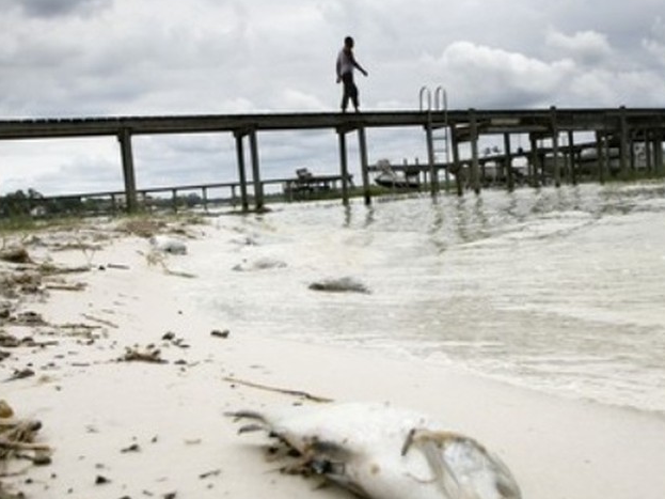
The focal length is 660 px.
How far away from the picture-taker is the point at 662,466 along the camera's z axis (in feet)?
6.06

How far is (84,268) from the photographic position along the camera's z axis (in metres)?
6.29

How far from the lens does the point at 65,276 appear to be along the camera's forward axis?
238 inches

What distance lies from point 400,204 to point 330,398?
21373 mm

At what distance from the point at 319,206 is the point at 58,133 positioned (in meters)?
10.1

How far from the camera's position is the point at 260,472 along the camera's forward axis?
181 centimetres

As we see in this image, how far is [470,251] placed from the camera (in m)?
8.41

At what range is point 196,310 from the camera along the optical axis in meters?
5.33

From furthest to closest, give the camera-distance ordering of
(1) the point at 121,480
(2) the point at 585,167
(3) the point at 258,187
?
(2) the point at 585,167 → (3) the point at 258,187 → (1) the point at 121,480

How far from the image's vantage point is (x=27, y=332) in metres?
3.63

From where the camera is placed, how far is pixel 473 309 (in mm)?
4775

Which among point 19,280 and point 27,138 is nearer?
point 19,280

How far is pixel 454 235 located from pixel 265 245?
128 inches

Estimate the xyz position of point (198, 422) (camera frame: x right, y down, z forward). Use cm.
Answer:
(-43, 57, 226)

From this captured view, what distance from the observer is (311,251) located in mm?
10112

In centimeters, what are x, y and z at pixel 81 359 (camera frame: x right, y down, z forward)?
(-110, 49, 314)

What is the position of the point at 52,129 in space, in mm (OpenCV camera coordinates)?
(-7579, -3317, 19351)

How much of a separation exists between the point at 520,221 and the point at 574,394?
31.9 ft

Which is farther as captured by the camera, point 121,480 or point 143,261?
point 143,261

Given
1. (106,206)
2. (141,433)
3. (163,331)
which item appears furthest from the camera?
(106,206)

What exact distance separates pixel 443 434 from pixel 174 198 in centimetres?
2949

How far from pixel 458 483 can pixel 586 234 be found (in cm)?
811
